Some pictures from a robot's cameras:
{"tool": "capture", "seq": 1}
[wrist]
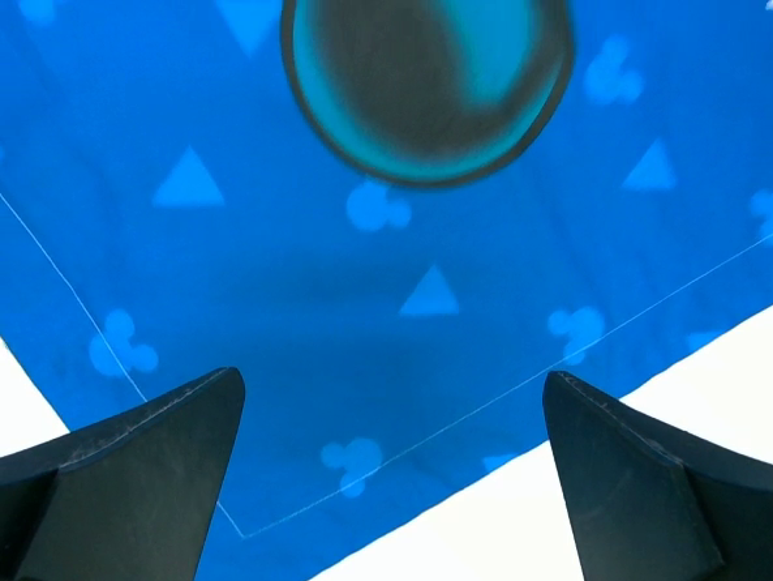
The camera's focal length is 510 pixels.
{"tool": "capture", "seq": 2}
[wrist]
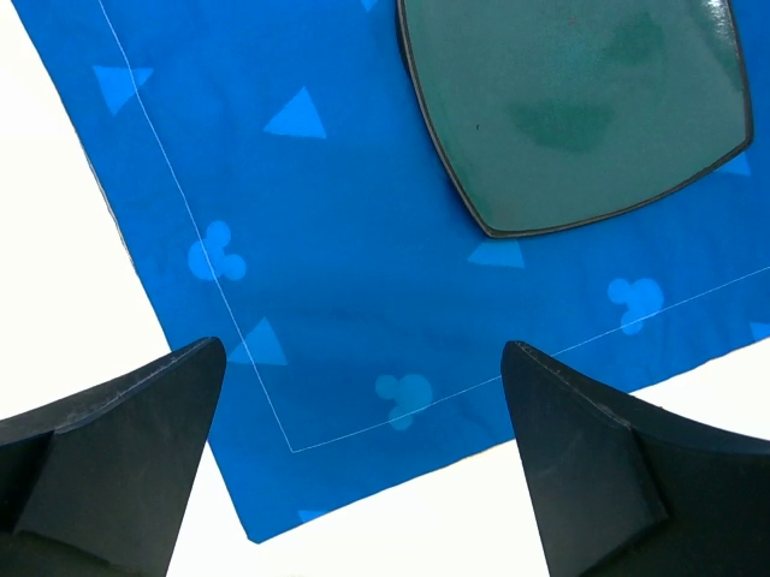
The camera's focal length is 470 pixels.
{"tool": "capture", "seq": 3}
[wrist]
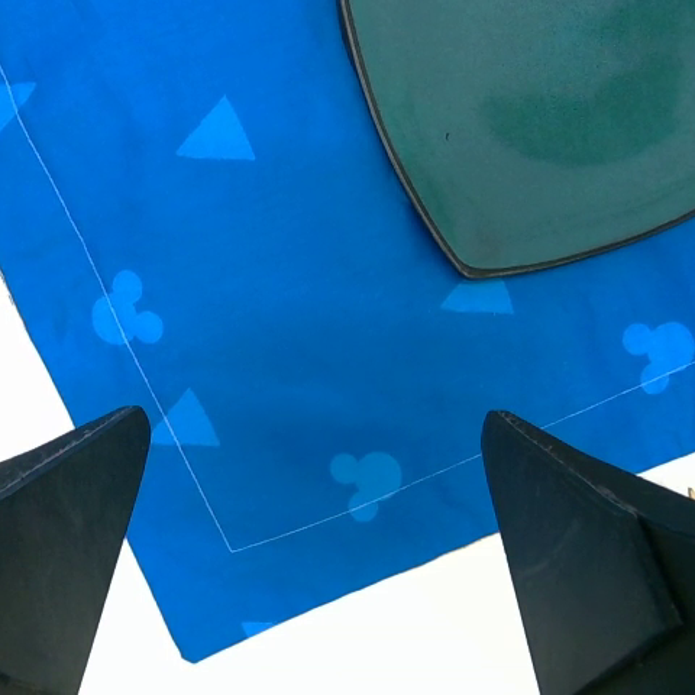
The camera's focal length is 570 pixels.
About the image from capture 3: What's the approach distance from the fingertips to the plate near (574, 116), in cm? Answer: Approximately 16.0 centimetres.
